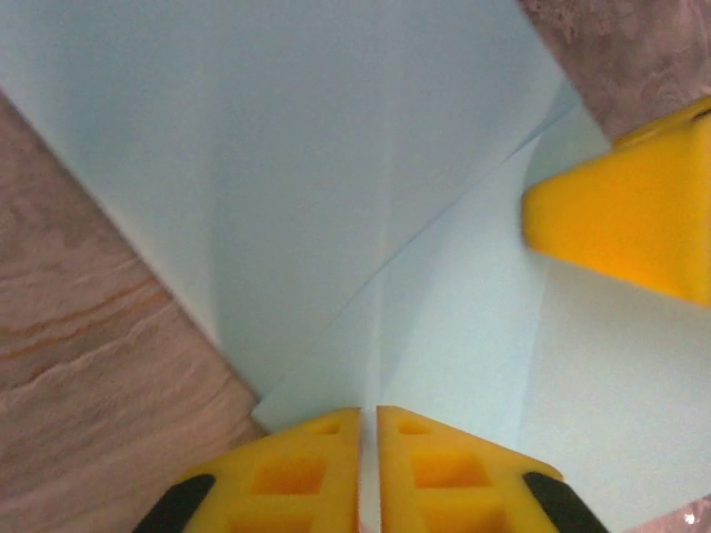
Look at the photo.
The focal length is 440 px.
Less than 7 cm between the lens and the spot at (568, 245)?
no
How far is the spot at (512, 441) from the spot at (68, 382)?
11.1 cm
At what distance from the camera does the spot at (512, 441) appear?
12.5 cm
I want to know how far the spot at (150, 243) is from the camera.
7.2 cm
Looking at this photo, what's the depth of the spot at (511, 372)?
12.1 cm
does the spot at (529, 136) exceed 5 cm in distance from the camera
yes
